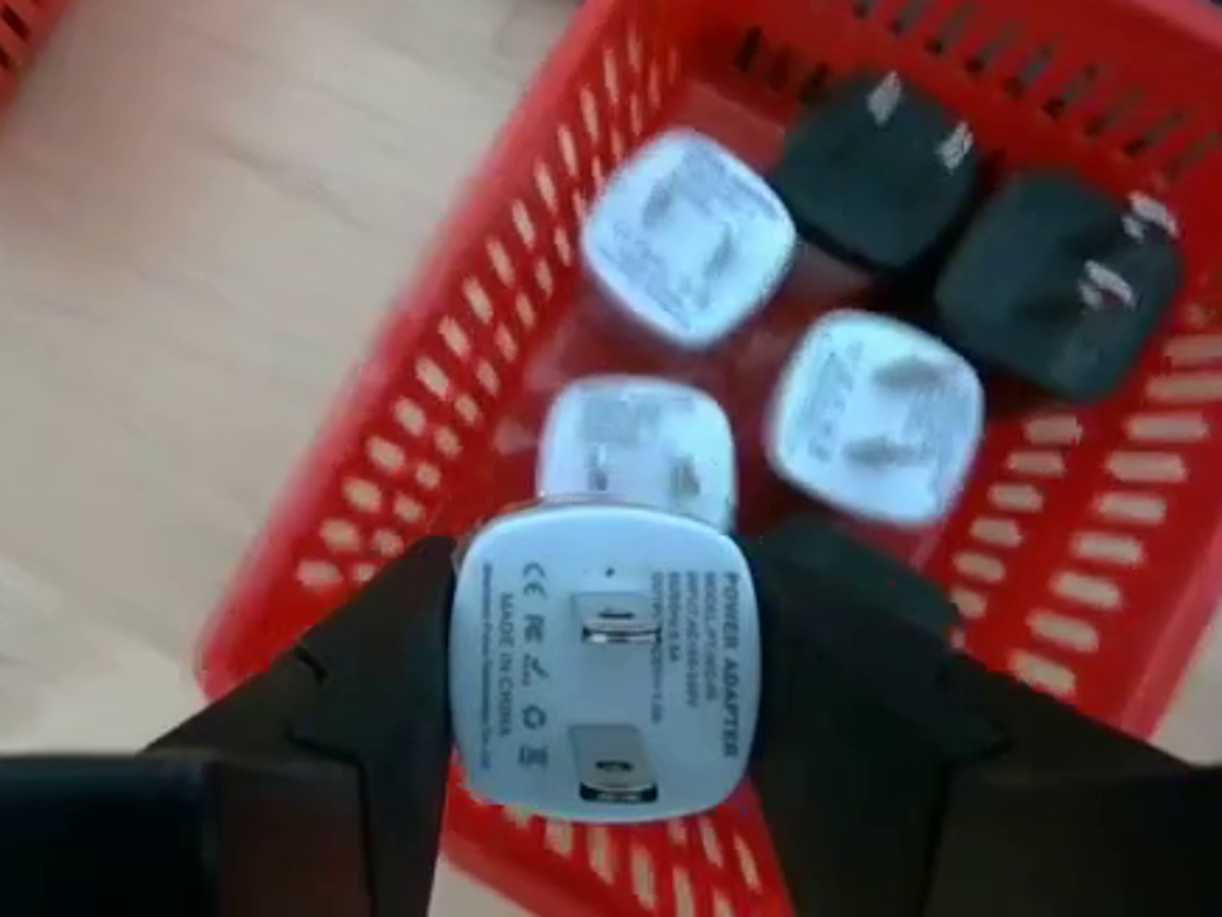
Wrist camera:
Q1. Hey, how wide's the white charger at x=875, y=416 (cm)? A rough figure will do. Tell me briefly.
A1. About 3 centimeters across.

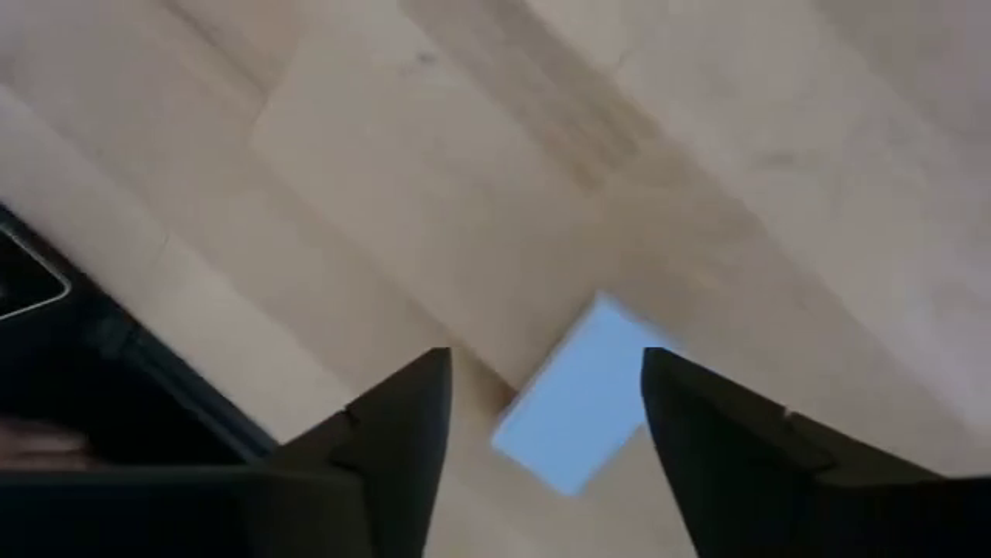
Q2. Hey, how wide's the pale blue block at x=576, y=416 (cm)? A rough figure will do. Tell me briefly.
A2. About 3 centimeters across.

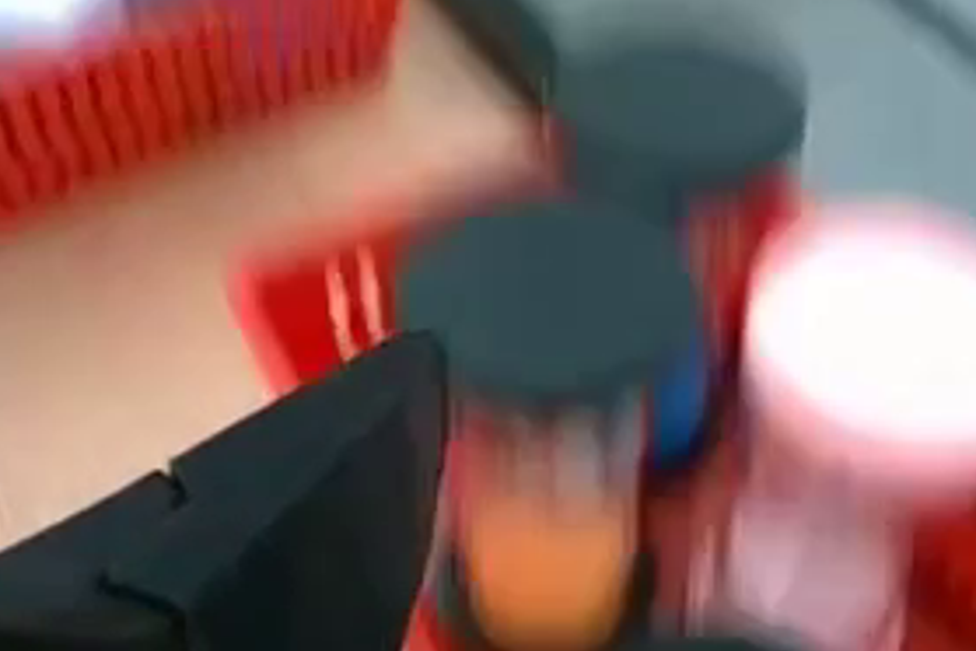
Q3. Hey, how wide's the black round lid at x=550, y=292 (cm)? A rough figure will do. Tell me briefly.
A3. About 4 centimeters across.

